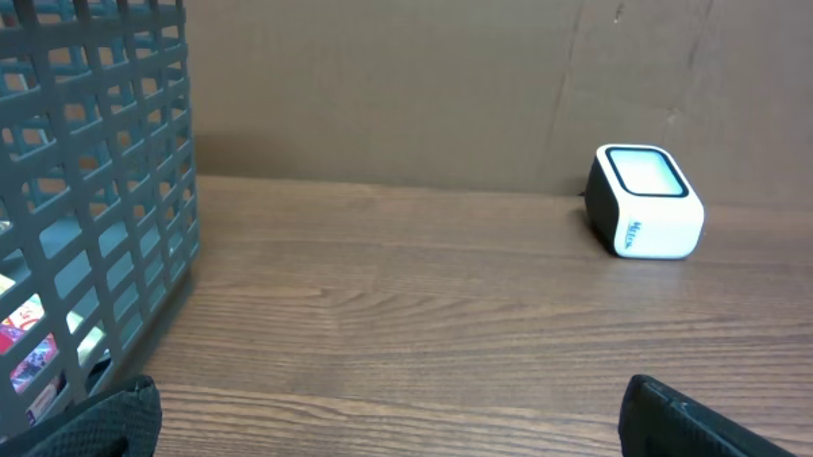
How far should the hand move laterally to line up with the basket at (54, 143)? left by 5.3 inches
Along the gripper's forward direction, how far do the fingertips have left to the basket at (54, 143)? approx. 4.2 inches
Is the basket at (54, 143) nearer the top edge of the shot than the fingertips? yes
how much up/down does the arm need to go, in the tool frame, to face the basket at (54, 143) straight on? up by 1.2 inches
